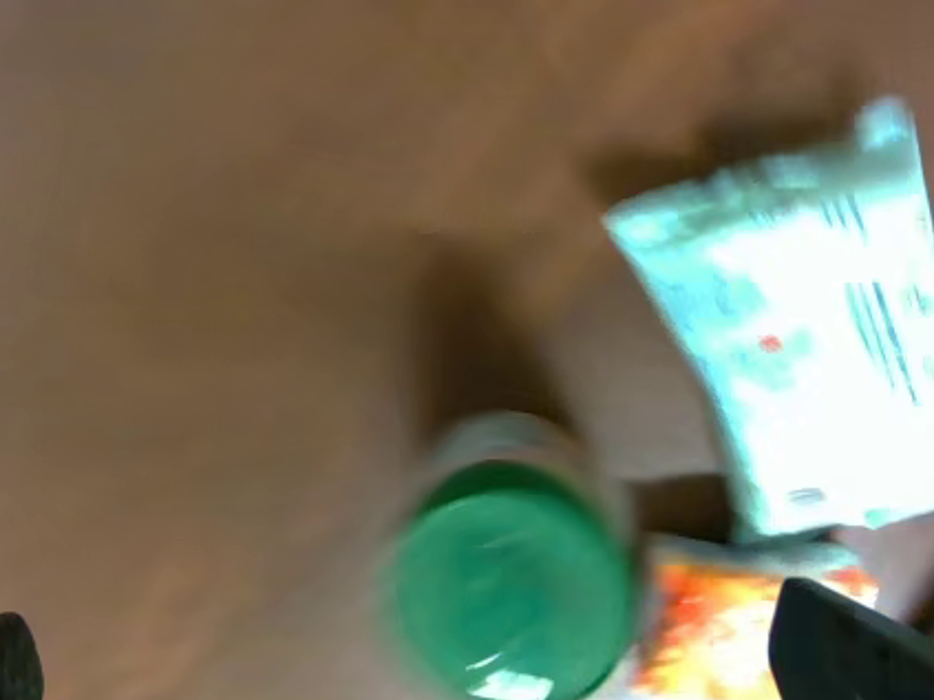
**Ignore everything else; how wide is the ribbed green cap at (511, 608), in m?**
0.065 m

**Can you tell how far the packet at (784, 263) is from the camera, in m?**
0.201 m

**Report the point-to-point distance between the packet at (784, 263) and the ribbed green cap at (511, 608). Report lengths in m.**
0.123 m

